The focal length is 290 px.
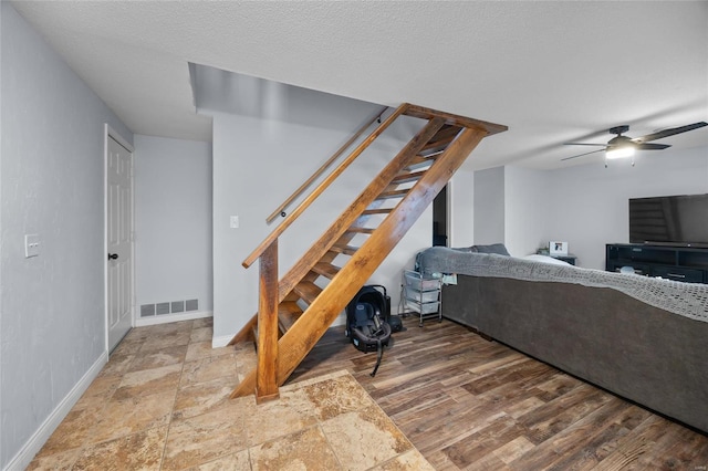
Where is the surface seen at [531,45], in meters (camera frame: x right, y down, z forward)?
(1.03, -1.10, 1.66)

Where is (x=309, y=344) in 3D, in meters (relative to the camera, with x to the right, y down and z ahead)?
(-0.33, 0.79, 2.07)

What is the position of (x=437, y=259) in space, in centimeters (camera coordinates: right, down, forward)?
(100, 29, 342)

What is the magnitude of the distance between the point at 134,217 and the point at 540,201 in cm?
659

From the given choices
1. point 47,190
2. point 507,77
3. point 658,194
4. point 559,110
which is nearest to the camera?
point 47,190

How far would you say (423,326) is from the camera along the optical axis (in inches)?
128

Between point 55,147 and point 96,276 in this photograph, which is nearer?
point 55,147

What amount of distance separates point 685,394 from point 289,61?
10.1 feet

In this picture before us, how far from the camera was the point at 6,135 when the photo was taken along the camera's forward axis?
1.31 metres

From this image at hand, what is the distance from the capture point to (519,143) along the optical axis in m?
3.70

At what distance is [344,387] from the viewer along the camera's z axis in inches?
79.7

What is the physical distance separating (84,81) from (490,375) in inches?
145

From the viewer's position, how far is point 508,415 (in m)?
1.77

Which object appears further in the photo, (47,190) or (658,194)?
(658,194)

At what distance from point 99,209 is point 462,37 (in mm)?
2861

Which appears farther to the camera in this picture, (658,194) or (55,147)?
(658,194)

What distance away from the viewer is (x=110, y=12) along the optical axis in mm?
1385

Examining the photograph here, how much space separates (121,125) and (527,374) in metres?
4.22

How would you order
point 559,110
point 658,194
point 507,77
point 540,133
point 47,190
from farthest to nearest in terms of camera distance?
point 658,194
point 540,133
point 559,110
point 507,77
point 47,190

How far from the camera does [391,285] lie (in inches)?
143

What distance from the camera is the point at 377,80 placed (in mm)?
2059

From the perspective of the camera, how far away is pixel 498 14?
4.63 ft

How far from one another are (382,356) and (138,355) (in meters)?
2.12
